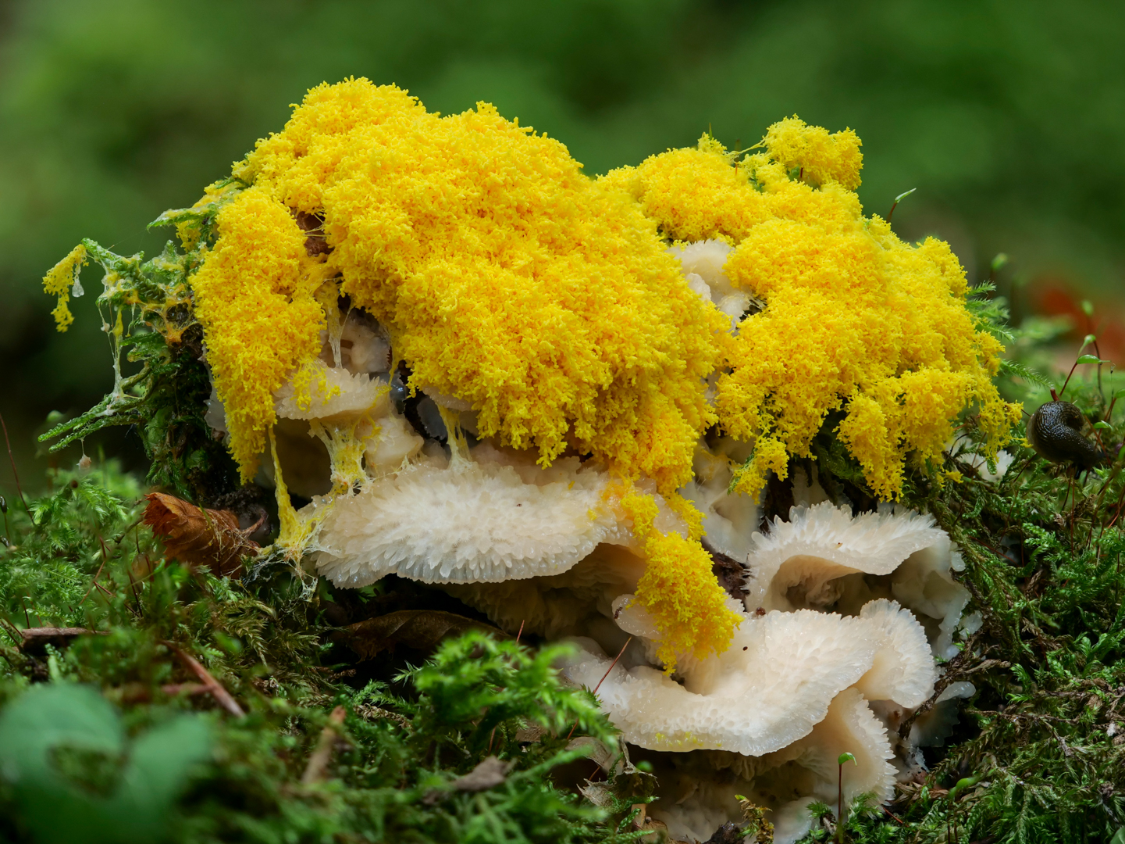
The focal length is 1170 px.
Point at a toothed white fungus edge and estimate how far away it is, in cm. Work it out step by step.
Position in the image: (467, 525)
Endpoints: (318, 538), (611, 509)
Apparent span = √((611 - 318)² + (538 - 509)²) = 294 px
Real span ≈ 3.4 cm
Depth = focal length × real span / apparent span = 1170 × 3.4 / 294 = 13.5 cm
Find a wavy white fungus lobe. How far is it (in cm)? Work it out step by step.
Position in the image: (756, 680)
Endpoints: (607, 710), (921, 635)
Apparent span = √((921 - 607)² + (710 - 635)²) = 323 px
Real span ≈ 4.0 cm
Depth = focal length × real span / apparent span = 1170 × 4.0 / 323 = 14.5 cm
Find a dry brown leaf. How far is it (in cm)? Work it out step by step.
Position in the image: (410, 631)
Endpoints: (344, 638), (502, 631)
Apparent span = √((502 - 344)² + (638 - 631)²) = 158 px
Real span ≈ 2.0 cm
Depth = focal length × real span / apparent span = 1170 × 2.0 / 158 = 14.8 cm
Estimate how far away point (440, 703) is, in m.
0.113
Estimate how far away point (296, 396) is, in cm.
14.0
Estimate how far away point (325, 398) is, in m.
0.140
